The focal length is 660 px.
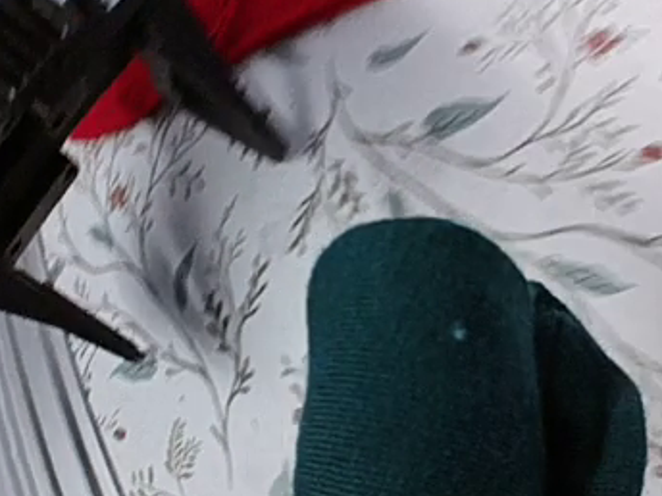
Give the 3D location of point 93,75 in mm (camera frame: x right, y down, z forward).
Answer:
(-89, -63, 228)

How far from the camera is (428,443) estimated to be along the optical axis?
0.073 metres

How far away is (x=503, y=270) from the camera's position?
3.44 inches

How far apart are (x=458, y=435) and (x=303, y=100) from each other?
22.1 cm

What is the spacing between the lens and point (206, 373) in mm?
260

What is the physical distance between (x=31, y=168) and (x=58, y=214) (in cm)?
13.2

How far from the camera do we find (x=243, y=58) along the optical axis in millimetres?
306

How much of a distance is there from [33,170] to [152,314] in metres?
0.085

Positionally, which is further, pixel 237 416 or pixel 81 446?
pixel 81 446

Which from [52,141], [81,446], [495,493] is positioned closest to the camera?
[495,493]

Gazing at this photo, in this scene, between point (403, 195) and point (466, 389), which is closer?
point (466, 389)

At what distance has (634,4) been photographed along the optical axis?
0.661 feet

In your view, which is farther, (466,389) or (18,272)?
(18,272)

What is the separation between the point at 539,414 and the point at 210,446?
19.2 centimetres

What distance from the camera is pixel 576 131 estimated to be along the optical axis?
0.659 ft

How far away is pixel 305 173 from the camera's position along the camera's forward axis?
261mm

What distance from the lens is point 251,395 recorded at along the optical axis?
24.4cm

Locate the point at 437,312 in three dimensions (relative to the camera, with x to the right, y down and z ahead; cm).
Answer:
(1.3, 0.8, 8.0)

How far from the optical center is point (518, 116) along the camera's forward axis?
0.215 m

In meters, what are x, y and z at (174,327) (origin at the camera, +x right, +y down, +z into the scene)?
(-0.068, 0.034, 0.278)

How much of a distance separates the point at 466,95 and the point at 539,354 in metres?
0.156

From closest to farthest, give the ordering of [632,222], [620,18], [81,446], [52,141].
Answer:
1. [632,222]
2. [620,18]
3. [52,141]
4. [81,446]
